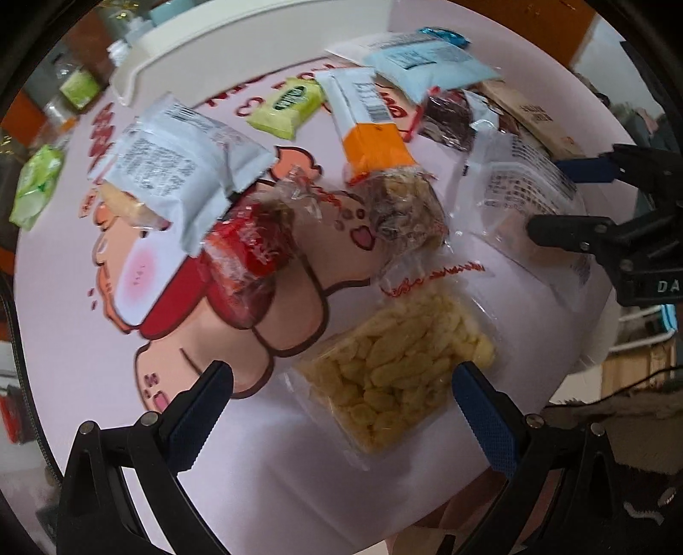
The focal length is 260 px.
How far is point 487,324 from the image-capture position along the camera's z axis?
139mm

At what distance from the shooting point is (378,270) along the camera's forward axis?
148mm

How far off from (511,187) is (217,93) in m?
0.275

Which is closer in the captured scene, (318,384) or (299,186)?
(318,384)

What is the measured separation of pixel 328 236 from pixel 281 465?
0.458ft

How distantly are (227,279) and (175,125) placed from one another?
113 mm

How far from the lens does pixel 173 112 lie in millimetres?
123

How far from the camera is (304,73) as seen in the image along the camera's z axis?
0.649 ft

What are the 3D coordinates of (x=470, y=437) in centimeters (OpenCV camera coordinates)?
(7.8, 8.8, 12.4)

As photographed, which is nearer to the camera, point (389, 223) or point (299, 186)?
point (389, 223)

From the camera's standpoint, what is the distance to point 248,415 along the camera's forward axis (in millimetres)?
132

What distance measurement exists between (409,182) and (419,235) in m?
0.031

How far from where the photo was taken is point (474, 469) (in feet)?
0.390

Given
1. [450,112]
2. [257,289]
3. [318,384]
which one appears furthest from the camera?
[450,112]

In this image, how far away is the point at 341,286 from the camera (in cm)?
14.7

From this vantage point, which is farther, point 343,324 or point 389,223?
point 343,324

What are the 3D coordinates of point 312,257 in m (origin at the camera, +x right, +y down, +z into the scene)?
(-0.015, -0.019, 0.152)

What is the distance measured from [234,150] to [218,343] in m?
0.122

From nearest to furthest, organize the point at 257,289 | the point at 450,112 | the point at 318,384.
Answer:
the point at 318,384 → the point at 257,289 → the point at 450,112

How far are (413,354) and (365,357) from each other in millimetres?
21

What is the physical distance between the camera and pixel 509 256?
0.482ft

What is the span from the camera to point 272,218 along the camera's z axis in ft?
0.413

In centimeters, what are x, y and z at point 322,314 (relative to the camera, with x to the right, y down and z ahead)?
(-0.9, 1.4, 14.4)
